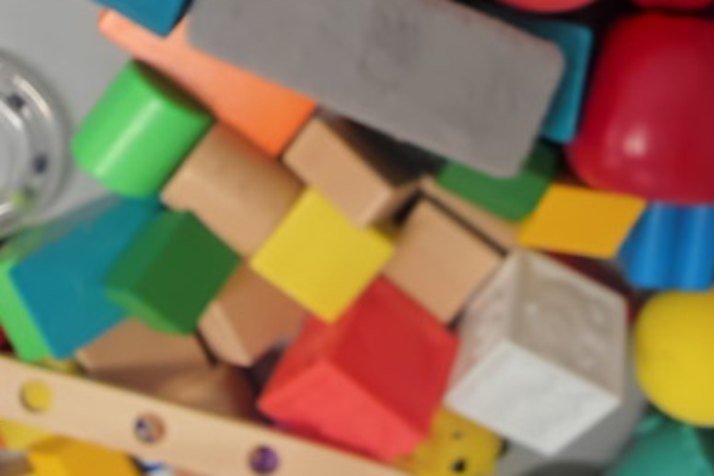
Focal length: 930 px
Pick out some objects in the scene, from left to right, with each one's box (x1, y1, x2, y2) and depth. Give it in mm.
ABC fabric cube: [251, 188, 395, 321], 387 mm
red wooden cube: [260, 279, 458, 461], 381 mm
white textured cube: [446, 251, 627, 456], 372 mm

